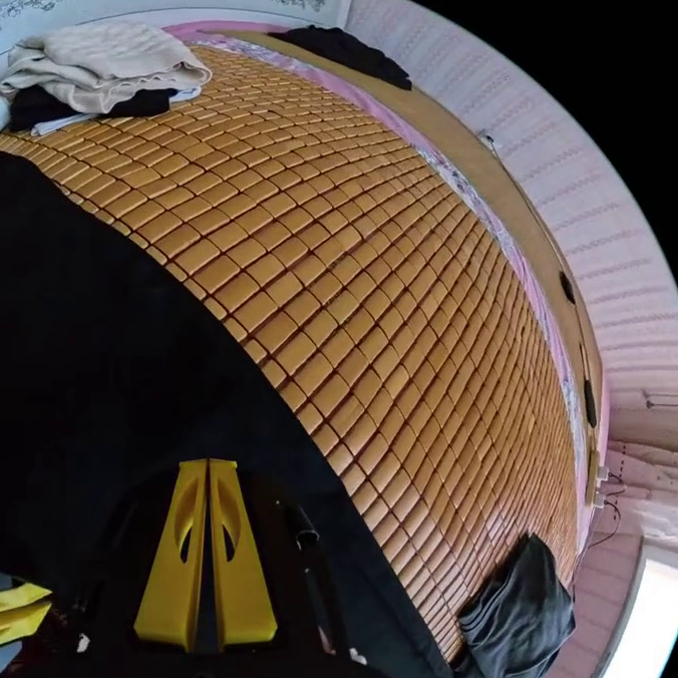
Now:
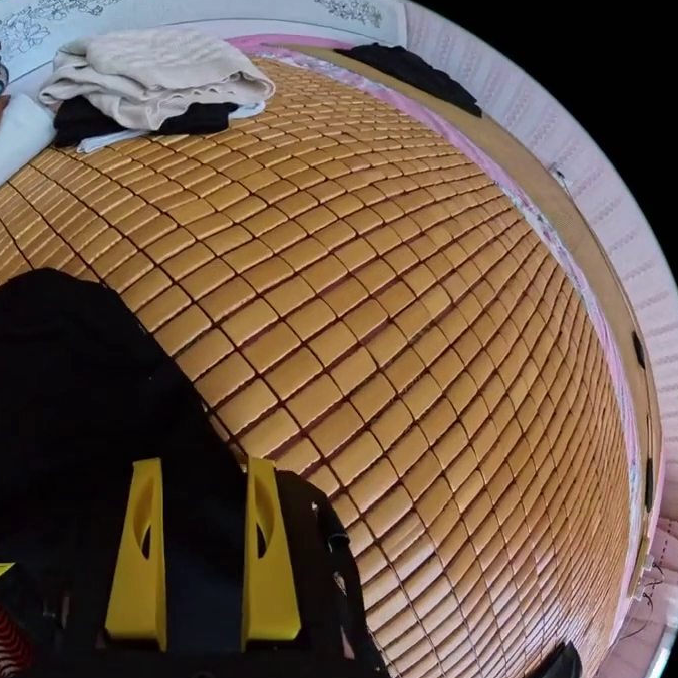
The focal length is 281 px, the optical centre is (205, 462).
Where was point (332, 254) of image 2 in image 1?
[260, 205]
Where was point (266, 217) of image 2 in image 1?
[204, 180]
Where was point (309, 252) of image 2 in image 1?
[241, 205]
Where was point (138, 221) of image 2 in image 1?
[96, 187]
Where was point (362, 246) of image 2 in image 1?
[285, 199]
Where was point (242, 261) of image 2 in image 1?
[187, 213]
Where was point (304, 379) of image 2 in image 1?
[245, 295]
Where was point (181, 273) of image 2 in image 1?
[137, 224]
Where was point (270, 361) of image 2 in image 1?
[217, 283]
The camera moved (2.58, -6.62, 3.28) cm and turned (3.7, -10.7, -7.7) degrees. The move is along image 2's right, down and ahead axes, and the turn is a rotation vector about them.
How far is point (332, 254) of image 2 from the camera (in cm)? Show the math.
In image 1: (260, 205)
Lens distortion: too large to triangulate
Depth ≈ 18.8 cm
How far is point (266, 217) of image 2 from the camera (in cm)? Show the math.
In image 1: (204, 180)
Lens distortion: too large to triangulate
Depth ≈ 19.2 cm
